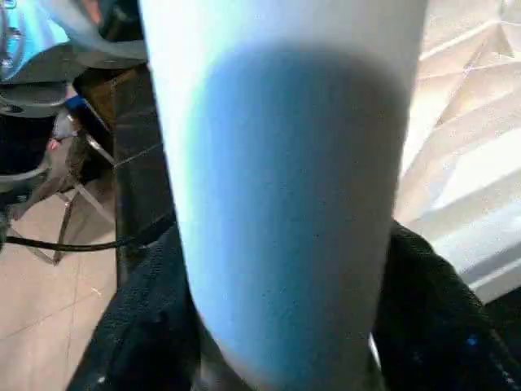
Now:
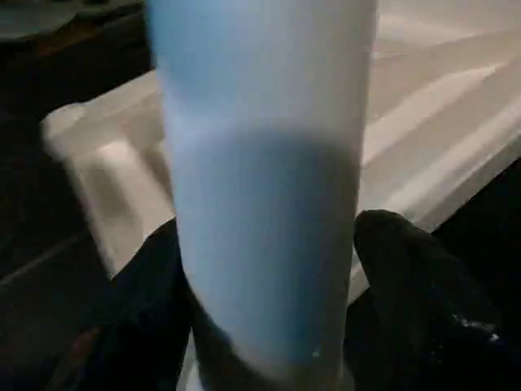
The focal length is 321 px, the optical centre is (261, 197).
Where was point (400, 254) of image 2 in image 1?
on the gripper
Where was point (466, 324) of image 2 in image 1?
on the gripper
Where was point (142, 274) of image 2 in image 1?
on the gripper
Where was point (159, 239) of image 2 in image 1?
on the gripper
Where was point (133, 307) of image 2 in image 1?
on the gripper
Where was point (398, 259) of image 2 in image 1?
on the gripper
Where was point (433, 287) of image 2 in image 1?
on the gripper
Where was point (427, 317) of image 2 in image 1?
on the gripper
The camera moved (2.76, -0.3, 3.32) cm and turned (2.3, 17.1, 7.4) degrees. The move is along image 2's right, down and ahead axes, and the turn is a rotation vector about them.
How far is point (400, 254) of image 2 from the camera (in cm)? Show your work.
Same point in image 1: it moves with the camera, so can't triangulate
Depth by eye ≈ 7.7 cm
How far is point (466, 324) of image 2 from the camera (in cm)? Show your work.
Same point in image 1: it moves with the camera, so can't triangulate
Depth by eye ≈ 5.7 cm
